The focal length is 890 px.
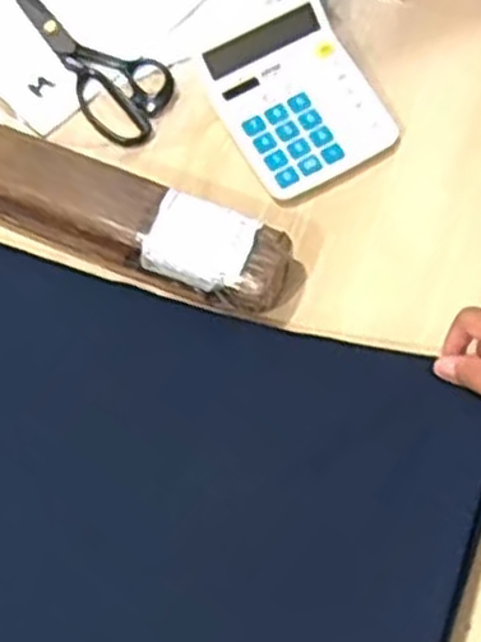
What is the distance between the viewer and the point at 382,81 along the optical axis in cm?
76.5

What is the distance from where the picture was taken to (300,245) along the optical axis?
0.70 meters

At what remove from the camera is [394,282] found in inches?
27.46

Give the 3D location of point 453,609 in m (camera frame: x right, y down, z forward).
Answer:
(0.145, 0.196, 0.593)

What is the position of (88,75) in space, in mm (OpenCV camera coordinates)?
(-125, -200, 761)

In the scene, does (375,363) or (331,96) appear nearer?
(375,363)

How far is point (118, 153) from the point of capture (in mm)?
747

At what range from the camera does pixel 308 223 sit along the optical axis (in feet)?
2.33

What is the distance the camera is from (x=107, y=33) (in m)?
0.77

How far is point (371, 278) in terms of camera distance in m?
0.70

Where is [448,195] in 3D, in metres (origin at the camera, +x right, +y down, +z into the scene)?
(0.165, -0.098, 0.724)

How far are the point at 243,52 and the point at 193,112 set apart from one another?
6.2cm

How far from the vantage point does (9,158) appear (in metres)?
0.68

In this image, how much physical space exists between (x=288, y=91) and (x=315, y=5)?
0.08 meters

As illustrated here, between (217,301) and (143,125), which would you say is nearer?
(217,301)

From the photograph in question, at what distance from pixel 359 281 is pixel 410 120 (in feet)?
0.48

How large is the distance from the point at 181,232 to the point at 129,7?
0.24m

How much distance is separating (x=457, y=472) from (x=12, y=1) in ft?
1.76

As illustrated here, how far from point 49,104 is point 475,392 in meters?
0.42

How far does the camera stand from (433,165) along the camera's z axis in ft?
2.41
